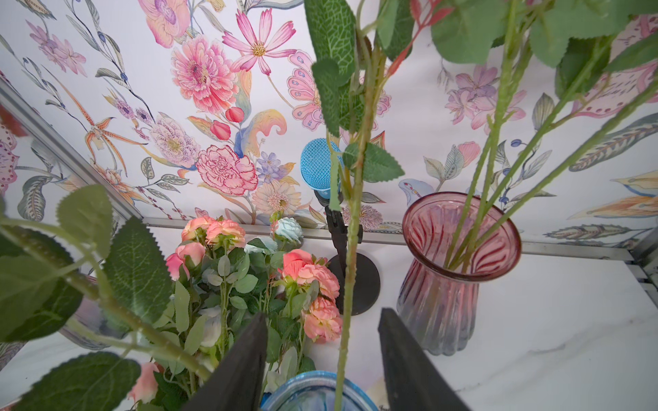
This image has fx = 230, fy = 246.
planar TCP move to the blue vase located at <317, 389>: 0.3 centimeters to the left, then 9.5 centimeters down.
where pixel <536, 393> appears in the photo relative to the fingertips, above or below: Below.
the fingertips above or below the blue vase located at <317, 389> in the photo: Above.
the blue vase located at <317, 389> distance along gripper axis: 2.5 centimeters.
